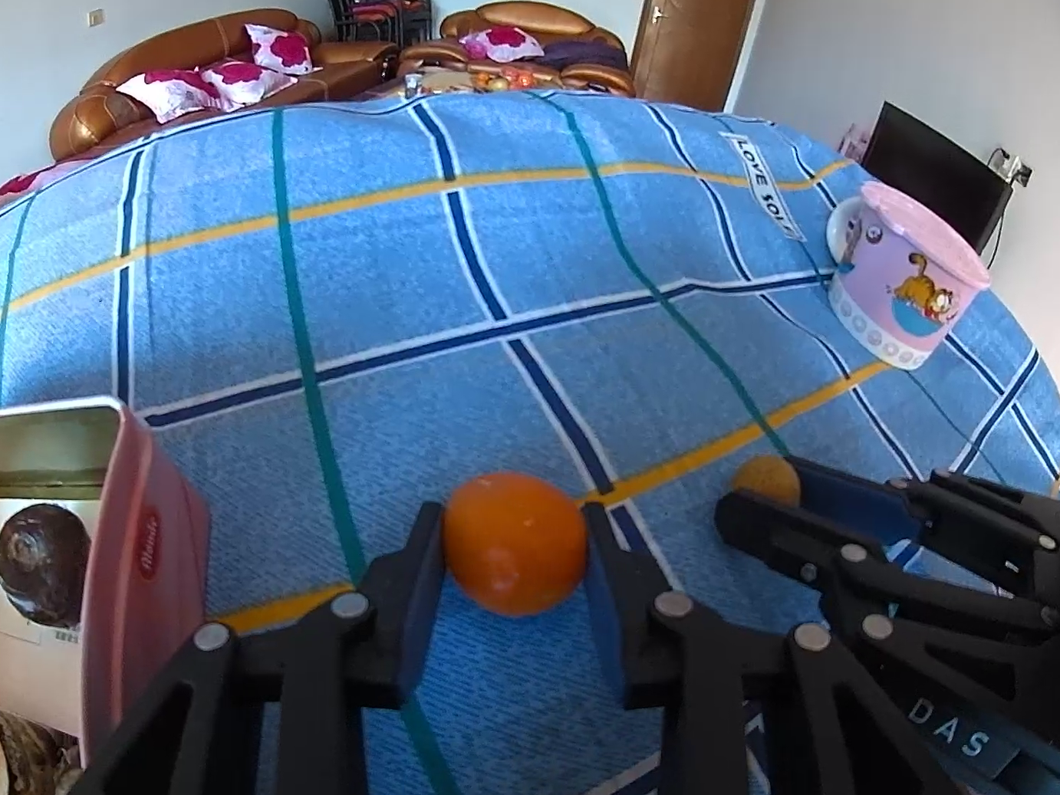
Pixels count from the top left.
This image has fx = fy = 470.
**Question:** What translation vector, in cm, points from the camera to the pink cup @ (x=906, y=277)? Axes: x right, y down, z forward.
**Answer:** (21.6, -6.7, 18.2)

